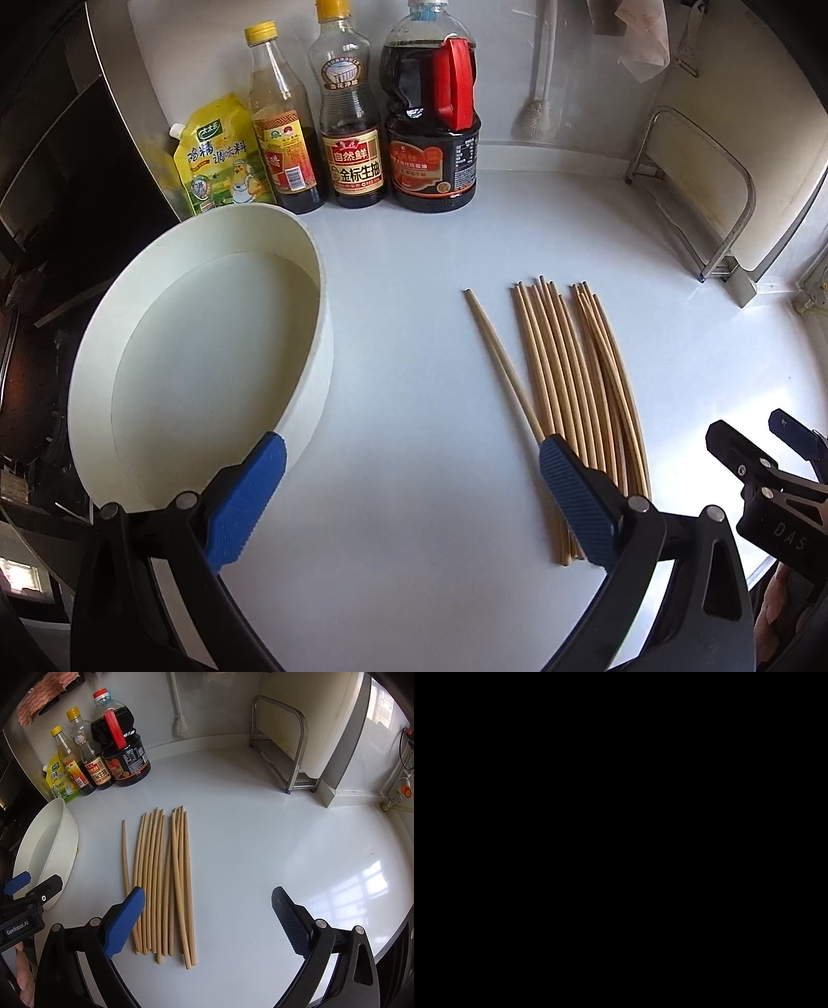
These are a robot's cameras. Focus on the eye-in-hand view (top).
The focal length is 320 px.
depth from camera for the yellow pouch at column 223, row 154
In cm, please. -> 29.9 cm
How far does the camera sit from the surface at column 450, row 226 in cm? -> 32.9 cm
In this image, is the surface at column 265, row 128 over 48 cm away from the camera? (yes/no) -> No
How far off is the surface at column 493, row 90 from whoever took this picture in cm? -> 29.0 cm
Which is closer to where the photo was taken from, the surface at column 443, row 410 or the surface at column 453, row 149? -> The surface at column 443, row 410
